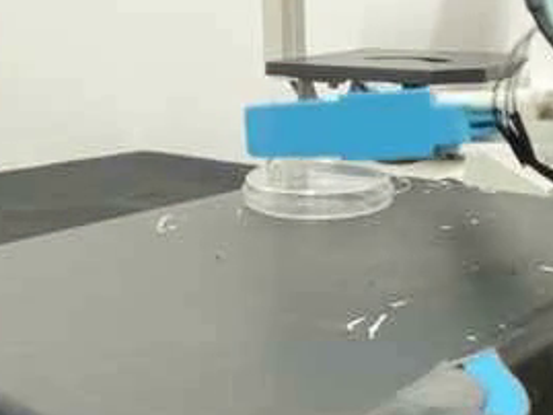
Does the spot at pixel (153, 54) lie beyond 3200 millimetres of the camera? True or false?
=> False
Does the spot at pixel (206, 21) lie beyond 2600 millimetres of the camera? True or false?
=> False
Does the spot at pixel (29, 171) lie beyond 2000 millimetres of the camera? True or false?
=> False
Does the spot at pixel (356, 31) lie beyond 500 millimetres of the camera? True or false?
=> True
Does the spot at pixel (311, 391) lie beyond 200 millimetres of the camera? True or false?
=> True
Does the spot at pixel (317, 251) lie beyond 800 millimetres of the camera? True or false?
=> False
